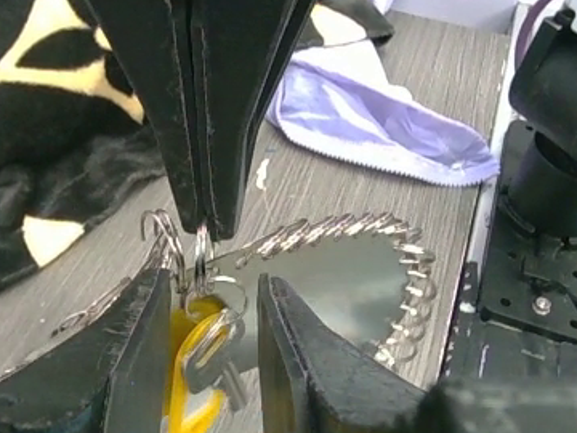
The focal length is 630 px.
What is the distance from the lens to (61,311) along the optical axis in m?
0.370

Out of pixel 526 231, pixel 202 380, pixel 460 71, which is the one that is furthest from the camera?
pixel 460 71

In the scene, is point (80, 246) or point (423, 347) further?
point (80, 246)

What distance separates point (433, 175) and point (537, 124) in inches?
4.20

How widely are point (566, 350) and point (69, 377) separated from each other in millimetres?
364

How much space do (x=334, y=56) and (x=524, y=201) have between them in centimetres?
18.9

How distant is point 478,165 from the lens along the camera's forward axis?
484mm

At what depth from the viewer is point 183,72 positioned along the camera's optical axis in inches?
4.70

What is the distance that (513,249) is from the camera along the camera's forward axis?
429 millimetres

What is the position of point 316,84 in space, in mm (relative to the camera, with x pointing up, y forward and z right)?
(103, 496, 21)

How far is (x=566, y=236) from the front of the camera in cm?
42.5

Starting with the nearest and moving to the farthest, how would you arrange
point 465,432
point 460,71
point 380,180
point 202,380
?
point 465,432 → point 202,380 → point 380,180 → point 460,71

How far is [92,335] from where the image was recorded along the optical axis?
0.098 meters

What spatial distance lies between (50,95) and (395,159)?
24.9 centimetres

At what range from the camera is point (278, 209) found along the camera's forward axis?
17.56 inches

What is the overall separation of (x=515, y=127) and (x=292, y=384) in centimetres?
47.8

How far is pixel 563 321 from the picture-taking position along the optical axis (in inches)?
15.49

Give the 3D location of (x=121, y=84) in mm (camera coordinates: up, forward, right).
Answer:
(93, 432, -118)

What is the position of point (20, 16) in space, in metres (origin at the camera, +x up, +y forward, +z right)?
(0.126, 0.378, -0.169)

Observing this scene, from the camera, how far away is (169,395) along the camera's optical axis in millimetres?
167

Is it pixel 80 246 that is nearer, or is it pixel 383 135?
pixel 80 246

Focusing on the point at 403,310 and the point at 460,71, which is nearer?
the point at 403,310

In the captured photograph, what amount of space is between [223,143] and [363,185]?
34.3 centimetres
